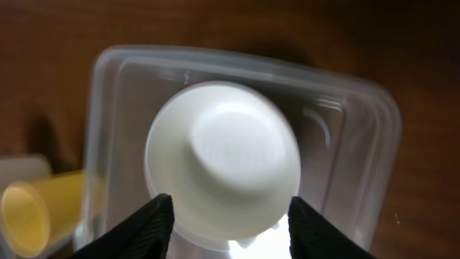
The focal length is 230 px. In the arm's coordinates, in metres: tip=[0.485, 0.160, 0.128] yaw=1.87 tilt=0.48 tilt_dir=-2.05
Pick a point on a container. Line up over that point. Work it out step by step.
Container: pixel (141, 73)
Where the gripper would land: (263, 170)
Gap right in the picture ≈ -0.153 m
Gap up in the picture ≈ 0.080 m
Picture right, in the arm's axes = (cos(yaw), sin(yaw)) = (cos(1.87), sin(1.87)) = (-0.295, 0.956)
Picture up, in the arm's axes = (-sin(yaw), cos(yaw)) = (-0.956, -0.295)
Move = gap right * picture right + gap up * picture up = -0.153 * (-0.295, 0.956) + 0.080 * (-0.956, -0.295) = (-0.031, -0.170) m
New position = tip + move = (0.485, 0.160) + (-0.031, -0.170) = (0.454, -0.010) m
Length of the move = sqrt((-0.031)^2 + (-0.170)^2) = 0.173 m
Lined up before moving (within 0.02 m)? 0.173 >= 0.02, so no
